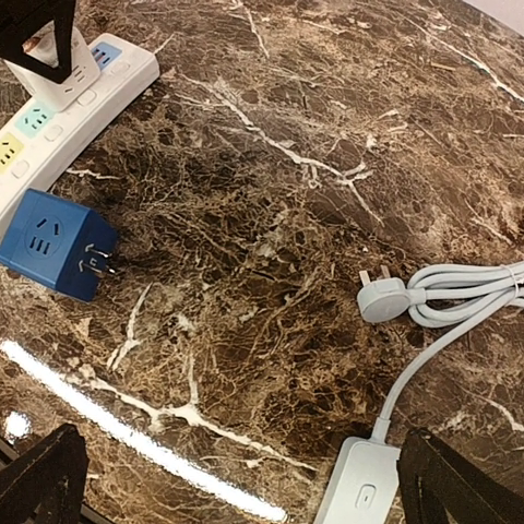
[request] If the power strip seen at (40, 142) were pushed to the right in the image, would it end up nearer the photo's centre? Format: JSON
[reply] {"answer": "yes"}
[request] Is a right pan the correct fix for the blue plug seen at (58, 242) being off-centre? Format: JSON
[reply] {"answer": "no"}
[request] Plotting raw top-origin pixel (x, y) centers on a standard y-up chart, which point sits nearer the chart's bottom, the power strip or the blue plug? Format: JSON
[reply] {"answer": "the power strip"}
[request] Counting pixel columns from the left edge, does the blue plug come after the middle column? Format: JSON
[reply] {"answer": "no"}
